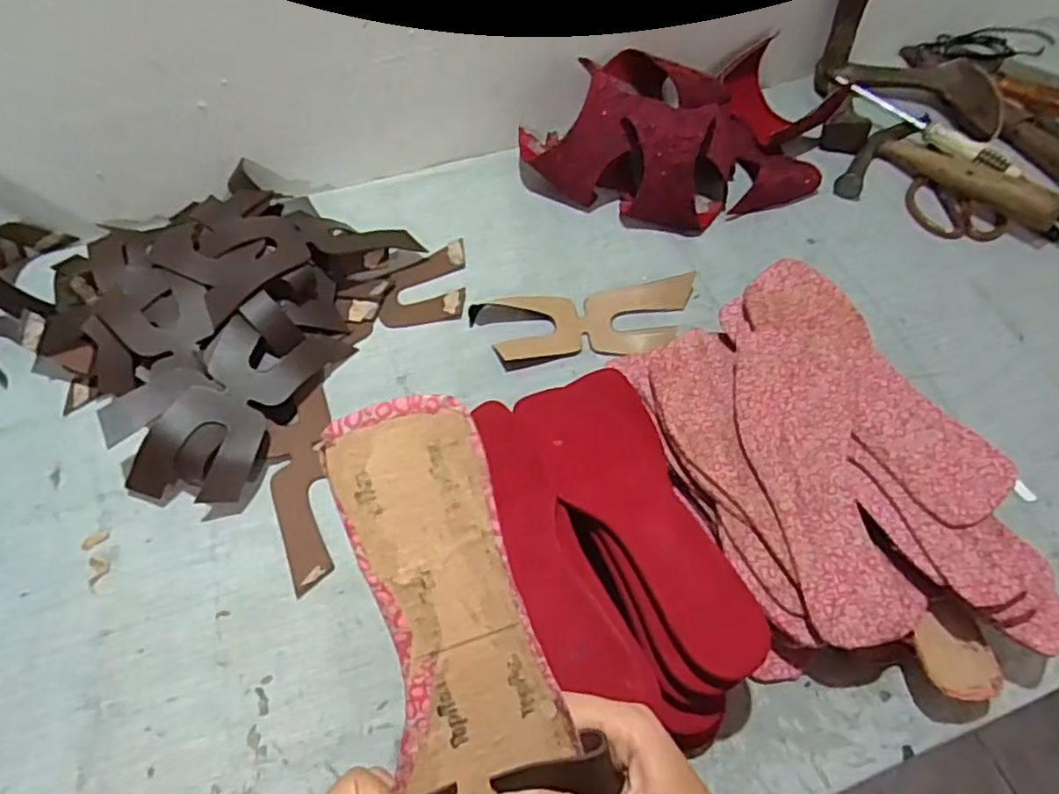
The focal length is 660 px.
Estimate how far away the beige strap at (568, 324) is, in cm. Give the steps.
Endpoints: (469, 323), (693, 291)
True size ≈ 21.5 cm
Size in the image = √((693 - 469)² + (323 - 291)²) = 226 px
Depth = focal length × true size / size in the image = 660 × 21.5 / 226 = 62.8 cm
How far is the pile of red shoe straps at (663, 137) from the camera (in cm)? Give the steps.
Endpoints: (519, 131), (843, 102)
True size ≈ 35.3 cm
Size in the image = √((843 - 519)² + (131 - 102)²) = 325 px
Depth = focal length × true size / size in the image = 660 × 35.3 / 325 = 71.7 cm
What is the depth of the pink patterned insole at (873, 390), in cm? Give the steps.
Endpoints: (744, 290), (976, 524)
True size ≈ 25.4 cm
Size in the image = √((976 - 744)² + (524 - 290)²) = 330 px
Depth = focal length × true size / size in the image = 660 × 25.4 / 330 = 50.8 cm
